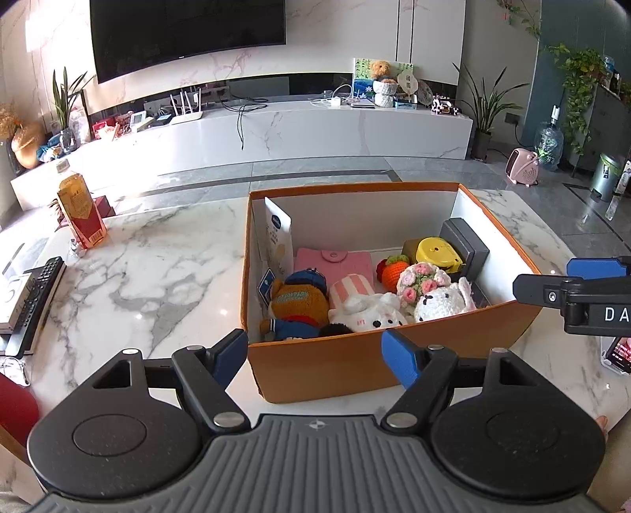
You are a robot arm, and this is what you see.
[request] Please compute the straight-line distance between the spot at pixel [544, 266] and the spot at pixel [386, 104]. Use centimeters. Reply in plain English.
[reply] Approximately 128.4 cm.
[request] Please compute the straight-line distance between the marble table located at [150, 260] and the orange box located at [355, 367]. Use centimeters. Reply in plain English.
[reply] Approximately 34.7 cm.
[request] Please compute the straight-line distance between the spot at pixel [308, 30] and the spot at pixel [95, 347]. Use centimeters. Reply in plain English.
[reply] Approximately 156.1 cm.
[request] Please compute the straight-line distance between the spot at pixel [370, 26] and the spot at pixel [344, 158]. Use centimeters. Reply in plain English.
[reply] Approximately 76.4 cm.
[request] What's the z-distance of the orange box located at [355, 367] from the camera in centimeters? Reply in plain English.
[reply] Roughly 22.3 cm from the viewpoint.
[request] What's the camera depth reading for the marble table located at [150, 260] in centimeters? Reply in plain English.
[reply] Close to 40.6 cm.
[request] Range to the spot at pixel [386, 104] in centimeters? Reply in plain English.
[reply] Roughly 136.7 cm.
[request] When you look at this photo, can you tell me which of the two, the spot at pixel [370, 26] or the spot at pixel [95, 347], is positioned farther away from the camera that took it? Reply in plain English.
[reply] That would be the spot at pixel [370, 26].
